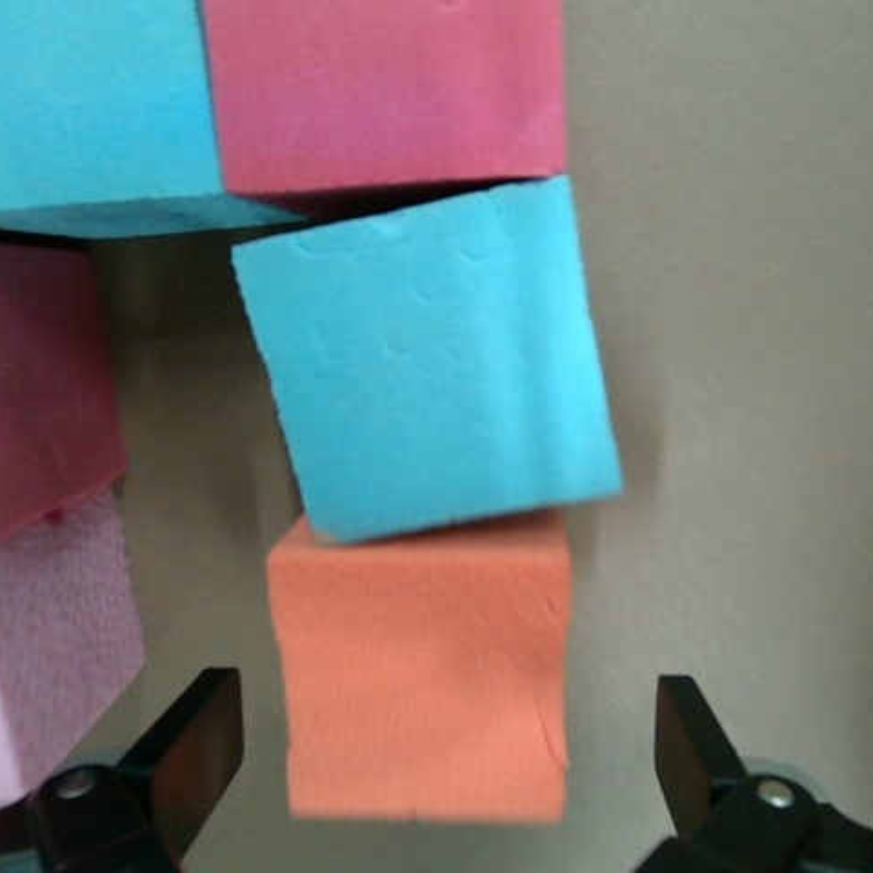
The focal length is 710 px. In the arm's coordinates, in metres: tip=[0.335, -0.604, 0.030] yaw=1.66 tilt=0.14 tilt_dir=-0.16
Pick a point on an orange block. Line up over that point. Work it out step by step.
Orange block: at (422, 664)
Where the gripper would land: (450, 710)
Offset right in the picture ~ -0.003 m
Offset up in the picture ~ 0.024 m
Picture right, in the arm's axes = (cos(yaw), sin(yaw)) = (cos(1.66), sin(1.66)) = (-0.089, 0.996)
Picture up, in the arm's axes = (-sin(yaw), cos(yaw)) = (-0.996, -0.089)
Move = offset right * picture right + offset up * picture up = -0.003 * (-0.089, 0.996) + 0.024 * (-0.996, -0.089) = (-0.024, -0.005) m
Goal = tip + move = (0.335, -0.604) + (-0.024, -0.005) = (0.311, -0.609) m
Distance to move = sqrt((-0.024)**2 + (-0.005)**2) = 0.025 m
Lined up to begin with (within 0.02 m)? 0.025 >= 0.02, so no
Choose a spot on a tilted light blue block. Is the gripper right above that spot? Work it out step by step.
Tilted light blue block: at (426, 366)
Where the gripper would land: (450, 710)
Offset right in the picture ~ 0.000 m
Offset up in the picture ~ 0.082 m
Picture right, in the arm's axes = (cos(yaw), sin(yaw)) = (cos(1.66), sin(1.66)) = (-0.089, 0.996)
Picture up, in the arm's axes = (-sin(yaw), cos(yaw)) = (-0.996, -0.089)
Move = offset right * picture right + offset up * picture up = 0.000 * (-0.089, 0.996) + 0.082 * (-0.996, -0.089) = (-0.082, -0.007) m
Goal = tip + move = (0.335, -0.604) + (-0.082, -0.007) = (0.253, -0.611) m
Distance to move = sqrt((-0.082)**2 + (-0.007)**2) = 0.082 m
Lined up (within 0.02 m)? 0.082 >= 0.02, so no
